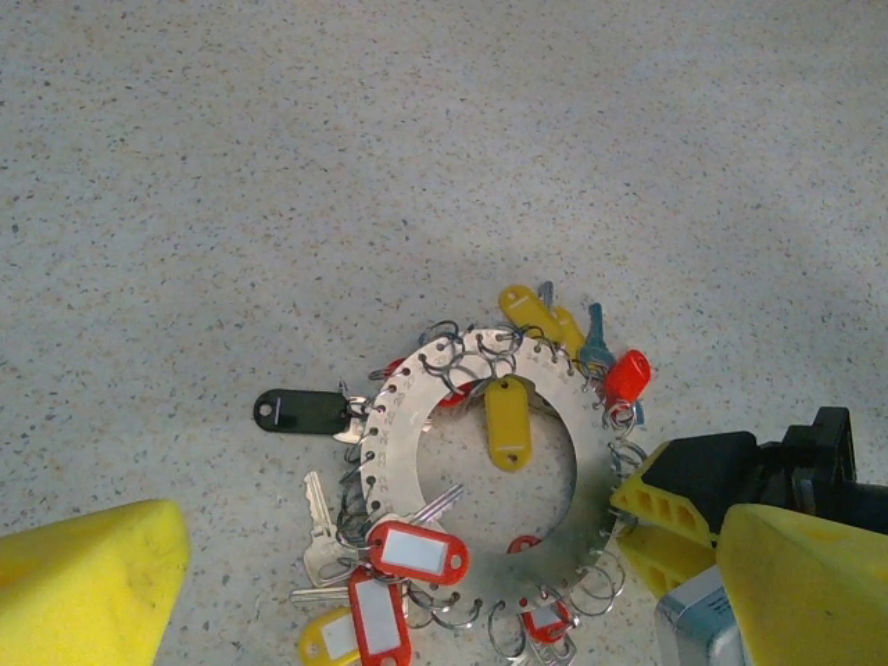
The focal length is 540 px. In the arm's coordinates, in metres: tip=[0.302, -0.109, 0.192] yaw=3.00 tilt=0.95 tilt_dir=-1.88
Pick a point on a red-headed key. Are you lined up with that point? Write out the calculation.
Red-headed key: at (408, 551)
Spot straight below the gripper: (367, 573)
Offset right in the picture ~ 0.018 m
Offset up in the picture ~ 0.009 m
Picture right, in the arm's axes = (cos(yaw), sin(yaw)) = (cos(3.00), sin(3.00)) = (-0.990, 0.141)
Picture up, in the arm's axes = (-sin(yaw), cos(yaw)) = (-0.141, -0.990)
Move = offset right * picture right + offset up * picture up = 0.018 * (-0.990, 0.141) + 0.009 * (-0.141, -0.990) = (-0.019, -0.006) m
Goal = tip + move = (0.302, -0.109) + (-0.019, -0.006) = (0.283, -0.115) m
Distance to move = sqrt((-0.019)**2 + (-0.006)**2) = 0.01992 m
Lined up (within 0.02 m)? 0.01992 < 0.02, so yes
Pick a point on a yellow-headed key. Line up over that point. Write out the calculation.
Yellow-headed key: at (509, 447)
Spot straight below the gripper: (367, 573)
Offset right in the picture ~ 0.069 m
Offset up in the picture ~ 0.060 m
Picture right, in the arm's axes = (cos(yaw), sin(yaw)) = (cos(3.00), sin(3.00)) = (-0.990, 0.141)
Picture up, in the arm's axes = (-sin(yaw), cos(yaw)) = (-0.141, -0.990)
Move = offset right * picture right + offset up * picture up = 0.069 * (-0.990, 0.141) + 0.060 * (-0.141, -0.990) = (-0.077, -0.050) m
Goal = tip + move = (0.302, -0.109) + (-0.077, -0.050) = (0.225, -0.159) m
Distance to move = sqrt((-0.077)**2 + (-0.050)**2) = 0.092 m
Lined up before moving (within 0.02 m)? 0.092 >= 0.02, so no
